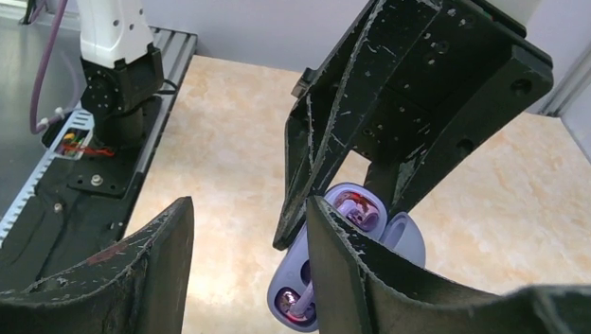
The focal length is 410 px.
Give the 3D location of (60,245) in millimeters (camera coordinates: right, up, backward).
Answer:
(-256, -86, -427)

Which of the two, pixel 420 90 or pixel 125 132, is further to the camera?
pixel 125 132

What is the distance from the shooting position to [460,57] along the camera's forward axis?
0.581 ft

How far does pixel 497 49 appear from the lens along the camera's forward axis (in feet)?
0.56

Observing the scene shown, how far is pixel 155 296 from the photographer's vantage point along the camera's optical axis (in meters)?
0.09

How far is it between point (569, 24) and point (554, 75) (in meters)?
0.11

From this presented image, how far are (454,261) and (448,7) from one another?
0.43 meters

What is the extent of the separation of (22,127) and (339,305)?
0.58m

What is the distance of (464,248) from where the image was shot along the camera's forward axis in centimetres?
54.8

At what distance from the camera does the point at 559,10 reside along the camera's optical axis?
28.76 inches

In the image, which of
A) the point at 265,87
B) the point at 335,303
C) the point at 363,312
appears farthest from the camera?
the point at 265,87

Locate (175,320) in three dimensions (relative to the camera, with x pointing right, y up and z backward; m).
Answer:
(-0.033, -0.042, -0.111)

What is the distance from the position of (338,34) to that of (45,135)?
525 mm

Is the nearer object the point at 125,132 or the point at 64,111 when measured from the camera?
the point at 125,132

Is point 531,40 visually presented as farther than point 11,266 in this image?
Yes

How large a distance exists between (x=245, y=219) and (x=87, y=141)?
242 mm

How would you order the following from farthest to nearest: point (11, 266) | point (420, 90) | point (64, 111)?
point (64, 111) → point (11, 266) → point (420, 90)

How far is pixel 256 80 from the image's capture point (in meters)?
0.71

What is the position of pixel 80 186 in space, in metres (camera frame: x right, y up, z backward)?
(-0.259, -0.024, -0.474)

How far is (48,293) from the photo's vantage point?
0.06m

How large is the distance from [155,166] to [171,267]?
1.497ft

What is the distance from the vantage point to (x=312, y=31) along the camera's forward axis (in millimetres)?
763

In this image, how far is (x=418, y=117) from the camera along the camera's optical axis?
8.16 inches
